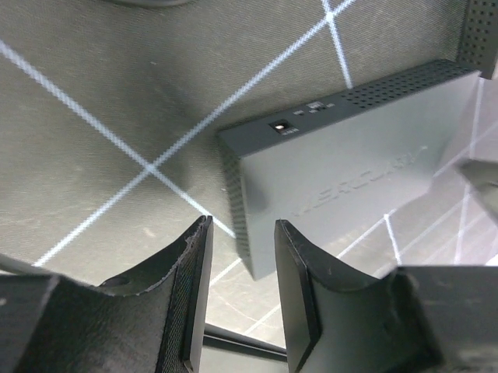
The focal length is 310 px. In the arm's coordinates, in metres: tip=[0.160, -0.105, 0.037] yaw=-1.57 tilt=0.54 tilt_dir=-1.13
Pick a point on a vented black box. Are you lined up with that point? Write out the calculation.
Vented black box: at (325, 165)
Going straight down, the gripper lands at: (228, 206)
Gap right in the image ≈ 0.050 m
Gap up in the image ≈ 0.018 m
Image right, in the arm's axes = (cos(yaw), sin(yaw)) = (cos(-1.57), sin(-1.57)) = (0.001, -1.000)
Image up, in the arm's axes = (-sin(yaw), cos(yaw)) = (1.000, 0.001)
Move = gap right × image right + gap up × image up = 0.050 × (0.001, -1.000) + 0.018 × (1.000, 0.001) = (0.018, -0.050) m
Goal = tip + move = (0.160, -0.105) + (0.018, -0.050) = (0.178, -0.155) m
Distance to move = √(0.018² + (-0.050)²) = 0.053 m
Lined up (within 0.02 m)? 0.053 ≥ 0.02, so no
